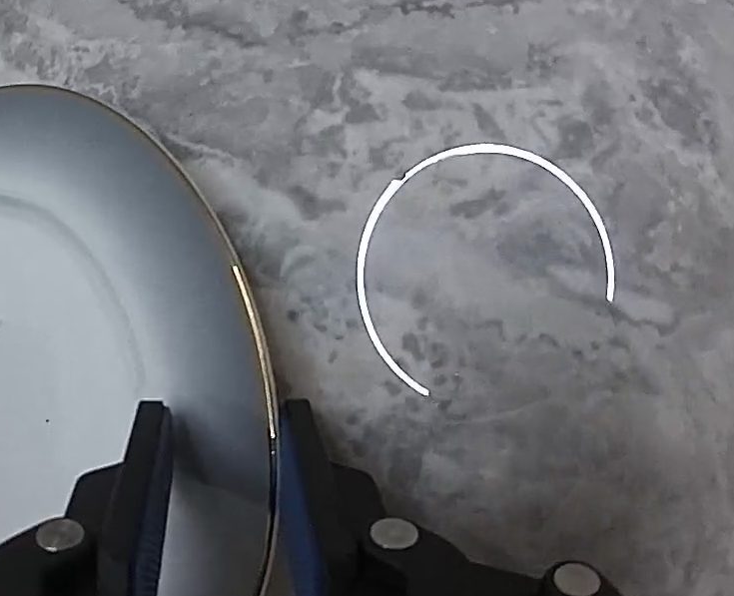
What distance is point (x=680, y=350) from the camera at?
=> roughly 112mm
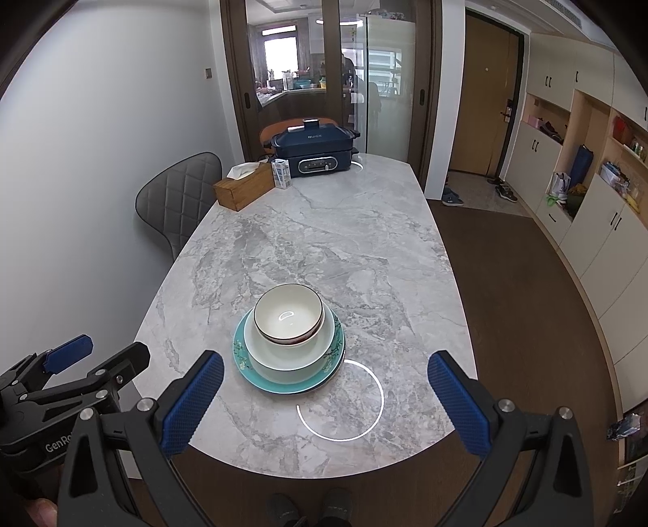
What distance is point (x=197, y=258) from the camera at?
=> roughly 654mm
